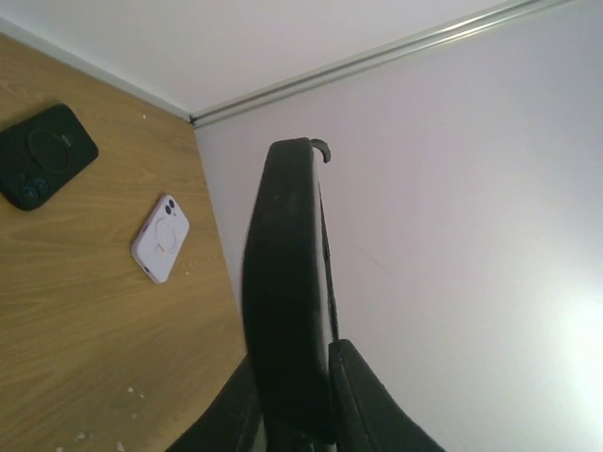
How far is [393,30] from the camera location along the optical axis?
2.285ft

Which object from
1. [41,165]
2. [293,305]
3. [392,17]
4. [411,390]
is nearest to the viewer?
[293,305]

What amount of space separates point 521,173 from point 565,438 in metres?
0.53

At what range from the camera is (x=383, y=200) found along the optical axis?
2.558 feet

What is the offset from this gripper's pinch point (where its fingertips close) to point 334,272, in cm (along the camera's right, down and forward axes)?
(7.5, 5.9, 71.4)

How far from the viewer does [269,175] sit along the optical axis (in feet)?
0.28

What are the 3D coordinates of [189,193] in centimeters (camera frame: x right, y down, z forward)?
(-21.5, -7.1, 72.2)

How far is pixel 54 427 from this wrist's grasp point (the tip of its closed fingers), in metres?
0.39

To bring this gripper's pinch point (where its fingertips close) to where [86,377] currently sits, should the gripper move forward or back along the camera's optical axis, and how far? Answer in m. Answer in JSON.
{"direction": "forward", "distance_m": 0.306}

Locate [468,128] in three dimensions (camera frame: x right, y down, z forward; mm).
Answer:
(337, -203, 735)

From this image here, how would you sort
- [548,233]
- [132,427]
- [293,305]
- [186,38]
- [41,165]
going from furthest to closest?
[548,233], [186,38], [132,427], [41,165], [293,305]

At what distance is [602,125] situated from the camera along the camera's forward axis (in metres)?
0.69

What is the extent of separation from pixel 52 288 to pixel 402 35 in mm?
730

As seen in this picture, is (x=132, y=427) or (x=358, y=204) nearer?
(x=132, y=427)

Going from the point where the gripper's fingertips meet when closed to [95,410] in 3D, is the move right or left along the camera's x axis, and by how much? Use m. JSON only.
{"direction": "left", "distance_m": 0.225}

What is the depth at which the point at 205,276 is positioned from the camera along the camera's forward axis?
70.0 centimetres

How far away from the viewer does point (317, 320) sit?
0.06 m

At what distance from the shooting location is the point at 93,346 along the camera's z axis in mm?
420

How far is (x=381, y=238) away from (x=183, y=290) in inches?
16.20

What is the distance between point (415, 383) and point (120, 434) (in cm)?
58.4

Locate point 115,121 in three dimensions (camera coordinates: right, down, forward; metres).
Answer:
(-0.279, -0.165, 0.555)

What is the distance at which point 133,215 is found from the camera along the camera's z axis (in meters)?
0.54

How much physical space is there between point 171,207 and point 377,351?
1.696ft

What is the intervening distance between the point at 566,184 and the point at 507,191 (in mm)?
106

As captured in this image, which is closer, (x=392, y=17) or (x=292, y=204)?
(x=292, y=204)

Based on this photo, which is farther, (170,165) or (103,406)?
(170,165)

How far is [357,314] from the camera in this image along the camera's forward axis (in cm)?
80.2
